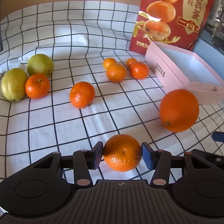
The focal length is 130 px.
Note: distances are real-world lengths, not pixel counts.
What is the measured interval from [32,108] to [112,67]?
17.7cm

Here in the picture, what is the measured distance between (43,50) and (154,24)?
32.0 centimetres

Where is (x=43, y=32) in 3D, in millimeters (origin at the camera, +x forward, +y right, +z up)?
(258, -186, 211)

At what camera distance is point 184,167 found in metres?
0.074

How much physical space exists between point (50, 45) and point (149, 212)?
1.196 ft

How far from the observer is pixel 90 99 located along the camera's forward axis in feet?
0.658

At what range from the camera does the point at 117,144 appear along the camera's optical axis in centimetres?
12.9

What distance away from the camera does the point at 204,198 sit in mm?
38

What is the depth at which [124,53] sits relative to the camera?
15.14 inches

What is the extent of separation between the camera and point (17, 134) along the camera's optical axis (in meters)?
0.169

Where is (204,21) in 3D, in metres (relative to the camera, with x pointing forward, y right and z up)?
(0.289, 0.331, 0.339)

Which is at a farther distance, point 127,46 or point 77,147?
point 127,46

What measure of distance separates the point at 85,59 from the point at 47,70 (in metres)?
0.130

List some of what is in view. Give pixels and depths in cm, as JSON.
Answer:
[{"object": "checked cloth", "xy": [55, 124], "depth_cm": 19.3}, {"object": "mandarin", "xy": [122, 152], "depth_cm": 12.5}, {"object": "pink box", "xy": [169, 76], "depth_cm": 26.3}]

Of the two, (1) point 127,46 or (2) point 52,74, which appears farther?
(1) point 127,46

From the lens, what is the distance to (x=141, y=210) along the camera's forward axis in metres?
0.040

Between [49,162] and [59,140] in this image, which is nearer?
[49,162]

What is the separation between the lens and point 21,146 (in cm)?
15.9
